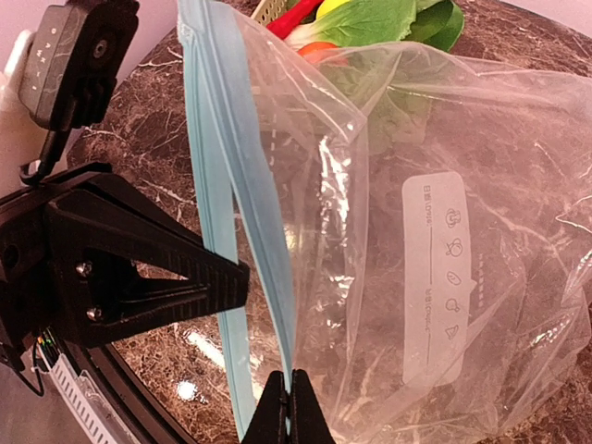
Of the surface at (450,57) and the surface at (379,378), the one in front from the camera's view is the surface at (379,378).
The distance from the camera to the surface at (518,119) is 26.4 centimetres.
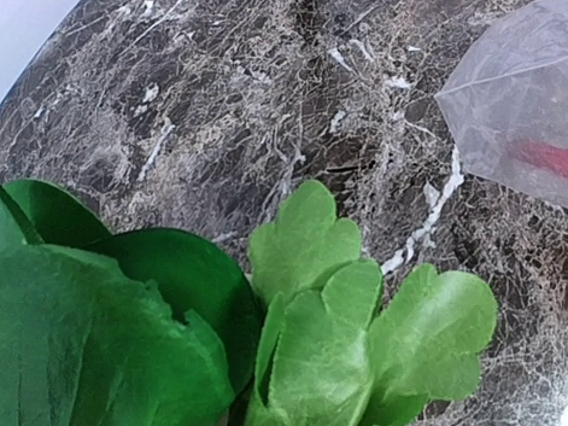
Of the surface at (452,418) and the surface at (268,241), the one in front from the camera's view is the surface at (268,241).
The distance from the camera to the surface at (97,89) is 28.5 centimetres.
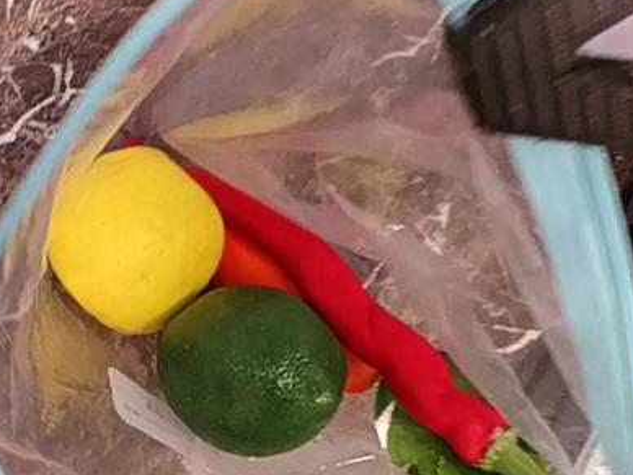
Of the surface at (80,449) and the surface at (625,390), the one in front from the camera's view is the surface at (625,390).
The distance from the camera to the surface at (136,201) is 20.9 centimetres.
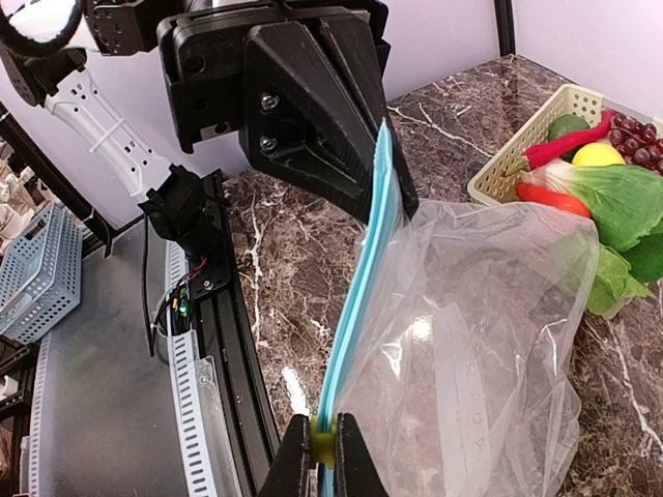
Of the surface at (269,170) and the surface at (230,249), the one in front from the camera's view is the surface at (269,170).
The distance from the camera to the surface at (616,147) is 33.1 centimetres.
